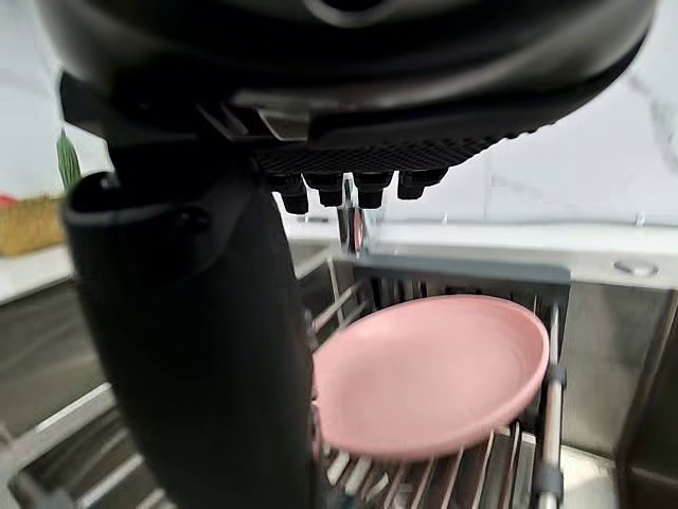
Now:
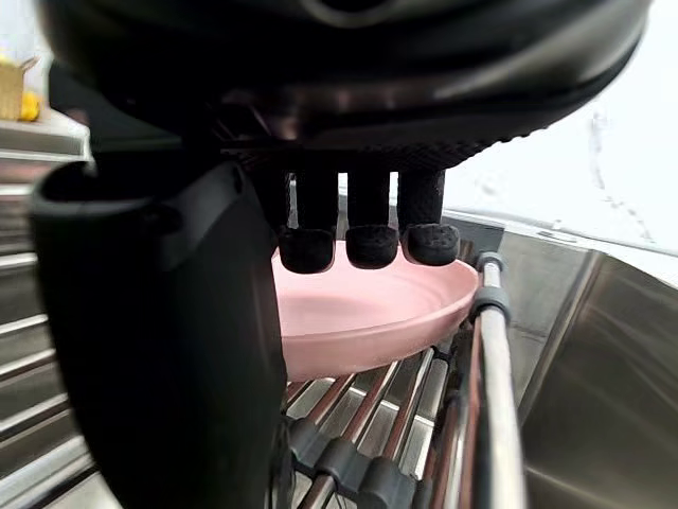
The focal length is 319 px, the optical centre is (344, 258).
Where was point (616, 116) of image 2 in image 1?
out of view
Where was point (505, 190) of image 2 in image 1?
[583, 196]
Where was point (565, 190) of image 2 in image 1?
[653, 183]
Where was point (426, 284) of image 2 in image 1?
[520, 373]
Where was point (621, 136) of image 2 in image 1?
out of view
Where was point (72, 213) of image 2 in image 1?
on the gripper
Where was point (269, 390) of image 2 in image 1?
on the gripper
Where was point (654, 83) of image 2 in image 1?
out of view
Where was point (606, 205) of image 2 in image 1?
out of view
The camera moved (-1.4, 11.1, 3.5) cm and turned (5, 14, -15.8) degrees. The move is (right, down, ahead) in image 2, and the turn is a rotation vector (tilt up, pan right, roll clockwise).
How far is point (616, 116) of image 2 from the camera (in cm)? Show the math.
Match in image 1: out of view, so can't triangulate
Depth: about 34.3 cm
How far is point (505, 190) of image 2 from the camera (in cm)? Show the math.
Match in image 1: (583, 196)
Lens distortion: small
With the camera's turn undone = (583, 196) rotated by (-5, -14, 15.8) degrees = (481, 279)
Parallax in y = 279 - 190 = 89 px
Pixels from centre = 279 - 258 = 21 px
Depth = (focal length * move down - pixels from centre * move ahead) / parallax = (319 * 11.1 - 21 * 3.5) / 89 = (3540.9 - 73.5) / 89 = 3467.4 / 89 = 39.0 cm
